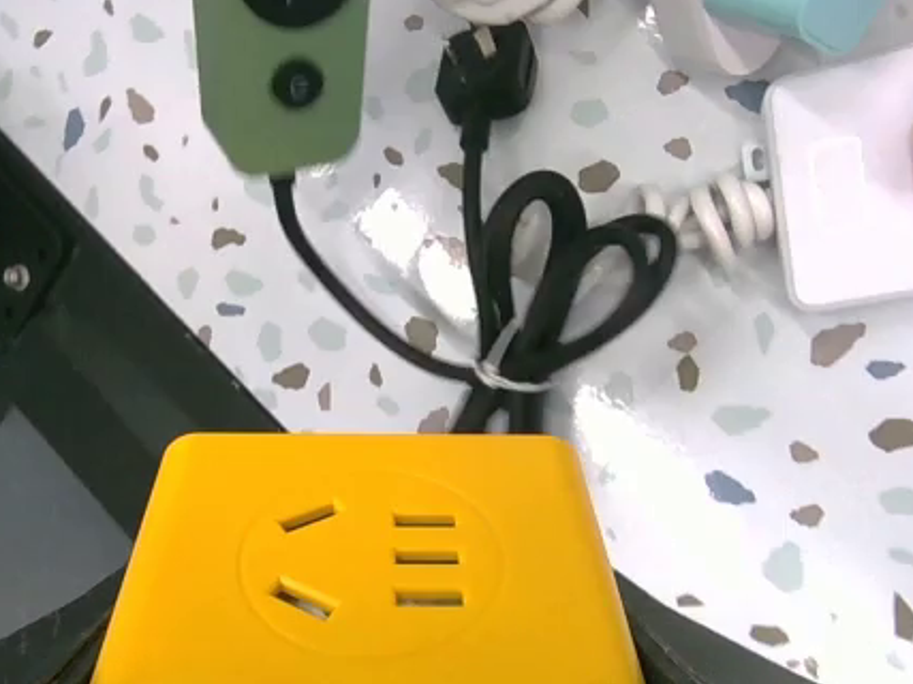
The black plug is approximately 3.8cm in width.
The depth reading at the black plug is 29.6cm.
